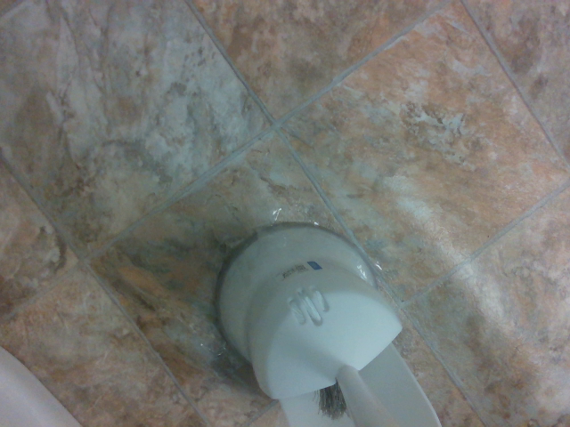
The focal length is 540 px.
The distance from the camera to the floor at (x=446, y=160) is 47.7cm.
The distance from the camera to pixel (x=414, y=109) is 47.1cm.
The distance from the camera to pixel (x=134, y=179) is 44.9cm.
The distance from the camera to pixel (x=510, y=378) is 49.8cm.
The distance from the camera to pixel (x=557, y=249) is 49.5cm.
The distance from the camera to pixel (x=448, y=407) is 49.5cm.
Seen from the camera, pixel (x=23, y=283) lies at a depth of 44.5cm.
